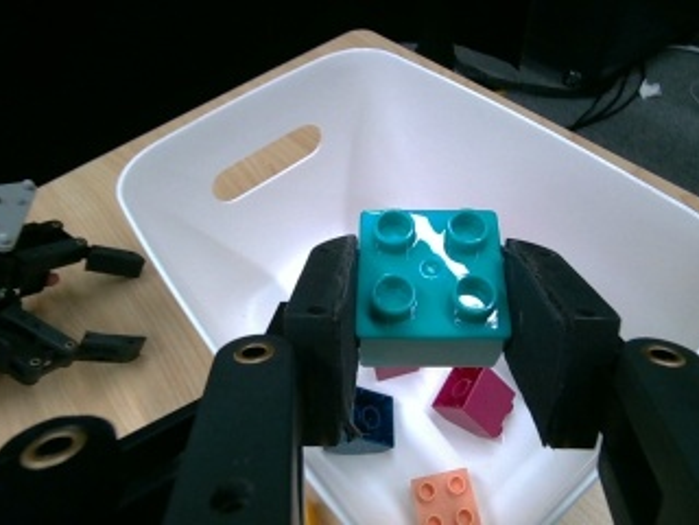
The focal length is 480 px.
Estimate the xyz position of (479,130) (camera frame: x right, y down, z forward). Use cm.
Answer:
(7.4, -7.5, 26.5)

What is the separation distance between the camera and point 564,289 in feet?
0.262

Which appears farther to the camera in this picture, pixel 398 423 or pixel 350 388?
pixel 398 423

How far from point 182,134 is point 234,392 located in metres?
0.244

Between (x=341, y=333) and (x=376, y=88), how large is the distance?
26.9cm

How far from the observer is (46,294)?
0.419 metres

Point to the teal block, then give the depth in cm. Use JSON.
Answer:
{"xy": [431, 287], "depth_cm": 10.2}

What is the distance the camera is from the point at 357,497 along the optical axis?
0.271 m

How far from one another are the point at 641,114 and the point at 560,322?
5.481 ft

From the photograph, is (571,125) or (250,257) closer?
(250,257)

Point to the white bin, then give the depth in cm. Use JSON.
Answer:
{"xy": [630, 235], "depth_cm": 21.5}

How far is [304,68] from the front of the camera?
0.298 meters

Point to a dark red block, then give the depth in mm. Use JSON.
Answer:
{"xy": [472, 401], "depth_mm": 266}

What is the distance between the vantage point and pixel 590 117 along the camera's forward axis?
4.722 ft

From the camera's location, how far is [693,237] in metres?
0.186

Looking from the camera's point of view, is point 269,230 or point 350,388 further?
point 269,230

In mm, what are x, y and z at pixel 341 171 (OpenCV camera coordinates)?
(-5, -69, 362)

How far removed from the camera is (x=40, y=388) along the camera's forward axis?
36.4 centimetres

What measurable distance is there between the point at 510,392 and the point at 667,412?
238 millimetres

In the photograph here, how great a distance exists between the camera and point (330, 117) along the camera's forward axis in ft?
1.075
